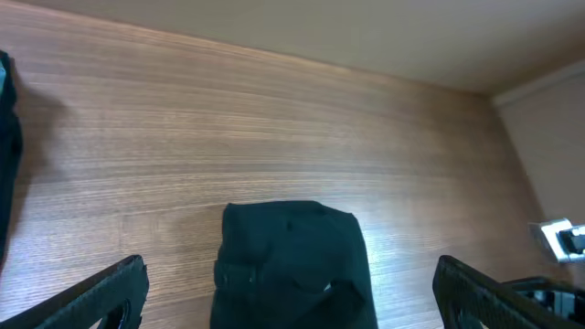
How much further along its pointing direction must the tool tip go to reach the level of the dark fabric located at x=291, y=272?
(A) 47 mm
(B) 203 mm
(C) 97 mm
B
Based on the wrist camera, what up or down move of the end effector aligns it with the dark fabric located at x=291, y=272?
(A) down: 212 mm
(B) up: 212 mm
A
